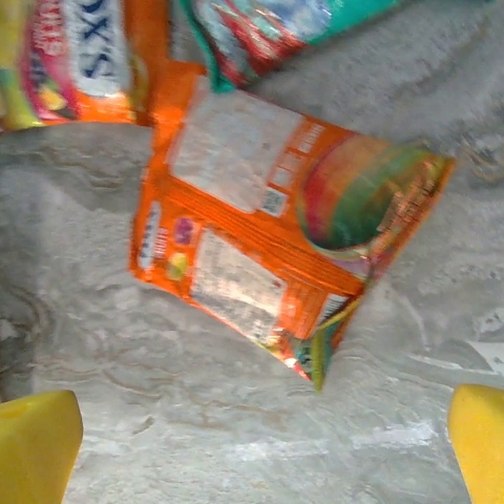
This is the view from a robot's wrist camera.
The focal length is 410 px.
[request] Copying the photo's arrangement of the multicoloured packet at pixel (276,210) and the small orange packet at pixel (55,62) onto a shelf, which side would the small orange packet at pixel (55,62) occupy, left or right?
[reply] left
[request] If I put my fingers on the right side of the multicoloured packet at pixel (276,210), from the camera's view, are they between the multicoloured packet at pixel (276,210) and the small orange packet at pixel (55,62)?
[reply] no
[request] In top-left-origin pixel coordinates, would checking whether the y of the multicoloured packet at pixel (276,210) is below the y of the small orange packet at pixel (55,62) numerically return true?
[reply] no
